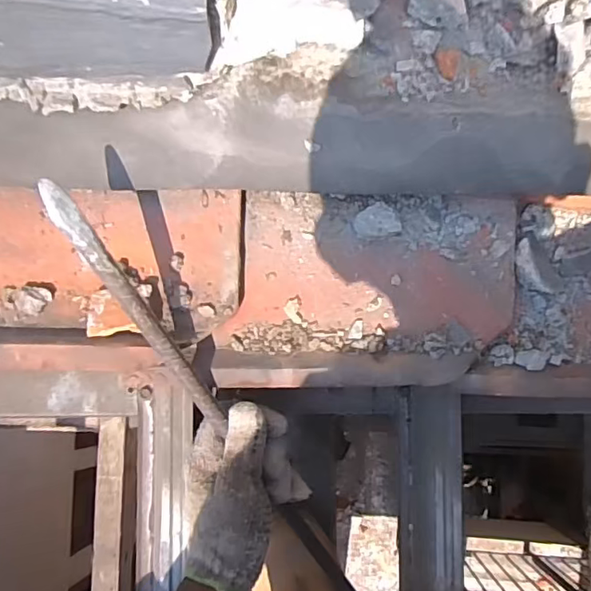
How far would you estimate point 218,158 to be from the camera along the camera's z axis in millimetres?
368

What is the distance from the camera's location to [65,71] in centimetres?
33.3

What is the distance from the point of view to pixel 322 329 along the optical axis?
411 millimetres

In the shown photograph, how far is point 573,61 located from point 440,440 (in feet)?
0.975

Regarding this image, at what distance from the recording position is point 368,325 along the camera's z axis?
1.366 feet

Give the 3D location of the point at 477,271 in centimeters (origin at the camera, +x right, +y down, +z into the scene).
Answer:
(14.0, -1.5, 43.8)

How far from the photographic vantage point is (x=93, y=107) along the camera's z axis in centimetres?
35.1

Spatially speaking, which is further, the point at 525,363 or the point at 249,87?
the point at 525,363

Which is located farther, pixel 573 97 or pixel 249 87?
pixel 573 97

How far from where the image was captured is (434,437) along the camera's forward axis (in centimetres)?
45.0

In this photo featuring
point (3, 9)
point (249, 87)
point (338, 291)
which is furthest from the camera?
point (338, 291)

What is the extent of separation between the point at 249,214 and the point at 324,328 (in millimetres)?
100

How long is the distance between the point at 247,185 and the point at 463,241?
17.3 cm

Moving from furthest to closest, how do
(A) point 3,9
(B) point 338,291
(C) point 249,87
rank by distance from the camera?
1. (B) point 338,291
2. (C) point 249,87
3. (A) point 3,9

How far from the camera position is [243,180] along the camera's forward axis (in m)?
0.377

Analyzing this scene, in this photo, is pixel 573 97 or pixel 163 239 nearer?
pixel 163 239

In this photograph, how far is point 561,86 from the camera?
1.416 ft

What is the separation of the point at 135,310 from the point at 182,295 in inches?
2.14

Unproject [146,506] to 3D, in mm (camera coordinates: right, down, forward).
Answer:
(-119, 170, 417)

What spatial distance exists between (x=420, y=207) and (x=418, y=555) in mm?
289

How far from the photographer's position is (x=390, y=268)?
0.422 metres

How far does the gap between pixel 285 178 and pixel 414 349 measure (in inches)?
6.19

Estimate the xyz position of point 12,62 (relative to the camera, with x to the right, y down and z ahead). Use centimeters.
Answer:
(-16.0, -12.9, 32.4)
